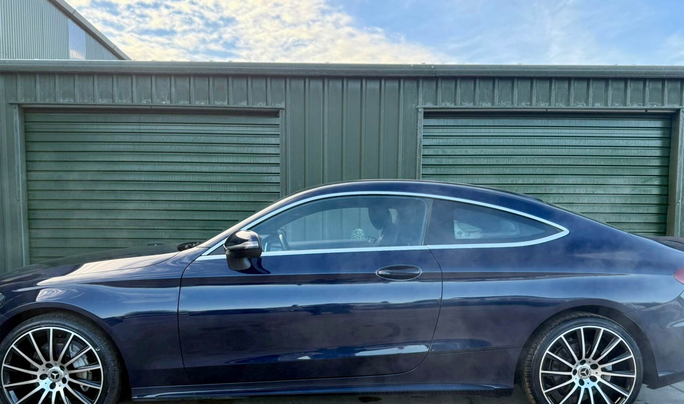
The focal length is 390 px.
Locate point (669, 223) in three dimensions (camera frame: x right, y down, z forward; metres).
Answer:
(4.59, 0.31, 5.56)

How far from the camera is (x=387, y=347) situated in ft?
7.96

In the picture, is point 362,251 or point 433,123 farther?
point 433,123

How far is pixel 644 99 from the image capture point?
548 cm

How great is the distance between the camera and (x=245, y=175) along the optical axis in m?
5.53

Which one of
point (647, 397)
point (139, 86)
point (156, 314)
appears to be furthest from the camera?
point (139, 86)

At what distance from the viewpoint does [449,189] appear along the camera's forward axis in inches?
107

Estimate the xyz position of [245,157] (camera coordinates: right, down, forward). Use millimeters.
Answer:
(-1368, -622, 5529)

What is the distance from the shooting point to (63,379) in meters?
2.45

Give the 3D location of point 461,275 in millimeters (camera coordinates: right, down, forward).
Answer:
(755, 467, 2472)

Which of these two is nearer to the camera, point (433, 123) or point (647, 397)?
point (647, 397)

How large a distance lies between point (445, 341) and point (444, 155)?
3.62 metres

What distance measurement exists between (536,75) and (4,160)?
24.2 ft

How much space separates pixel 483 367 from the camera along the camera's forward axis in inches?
97.1

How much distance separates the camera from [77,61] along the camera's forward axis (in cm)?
523

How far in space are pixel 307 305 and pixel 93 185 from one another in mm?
4634

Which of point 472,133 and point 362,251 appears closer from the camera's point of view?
point 362,251

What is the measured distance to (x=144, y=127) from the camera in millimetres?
5476

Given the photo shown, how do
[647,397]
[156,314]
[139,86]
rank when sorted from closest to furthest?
[156,314]
[647,397]
[139,86]

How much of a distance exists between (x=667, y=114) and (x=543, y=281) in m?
4.87

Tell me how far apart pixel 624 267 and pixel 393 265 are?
4.86 ft

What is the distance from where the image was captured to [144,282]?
247cm

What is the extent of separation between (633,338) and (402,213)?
1.70 metres
